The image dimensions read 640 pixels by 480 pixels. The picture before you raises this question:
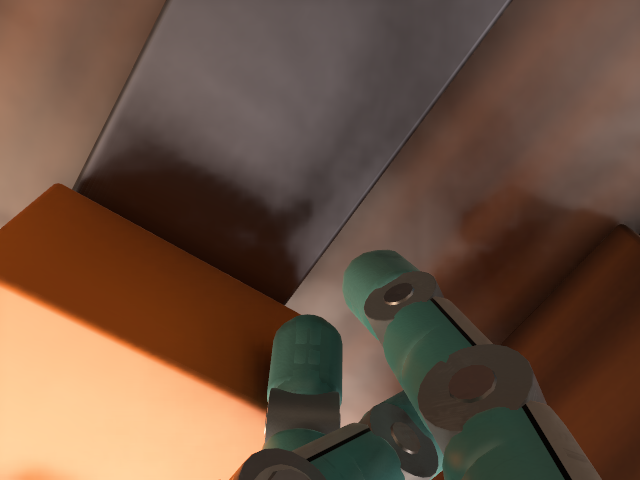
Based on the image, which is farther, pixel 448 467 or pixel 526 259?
pixel 526 259

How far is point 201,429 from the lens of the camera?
0.139 metres

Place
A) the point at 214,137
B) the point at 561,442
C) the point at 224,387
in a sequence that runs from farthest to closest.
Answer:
1. the point at 214,137
2. the point at 224,387
3. the point at 561,442

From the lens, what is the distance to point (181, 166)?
0.539 feet

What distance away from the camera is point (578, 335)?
0.592 ft

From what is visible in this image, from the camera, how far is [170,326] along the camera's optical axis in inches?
5.52

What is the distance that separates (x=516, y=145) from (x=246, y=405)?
116 mm

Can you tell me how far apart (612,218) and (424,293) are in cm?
11.5

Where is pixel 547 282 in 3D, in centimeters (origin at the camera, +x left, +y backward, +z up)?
(-8.2, -20.2, -1.5)

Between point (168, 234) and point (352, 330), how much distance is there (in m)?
0.079

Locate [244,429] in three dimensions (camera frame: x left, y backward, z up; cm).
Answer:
(1.9, -13.9, -4.7)

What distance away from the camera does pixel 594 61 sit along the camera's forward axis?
0.168 metres

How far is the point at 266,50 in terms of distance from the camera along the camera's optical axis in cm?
15.0

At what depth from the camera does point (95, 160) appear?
163mm

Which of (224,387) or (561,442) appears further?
(224,387)

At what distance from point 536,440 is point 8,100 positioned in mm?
174

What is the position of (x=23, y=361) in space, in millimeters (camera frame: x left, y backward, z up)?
(69, -130, -28)

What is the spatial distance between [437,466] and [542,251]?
115mm

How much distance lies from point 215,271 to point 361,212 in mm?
53

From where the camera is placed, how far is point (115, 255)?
0.150 metres

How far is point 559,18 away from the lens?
16.3 cm

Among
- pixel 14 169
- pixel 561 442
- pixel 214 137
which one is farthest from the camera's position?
pixel 14 169

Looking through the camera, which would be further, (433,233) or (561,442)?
(433,233)
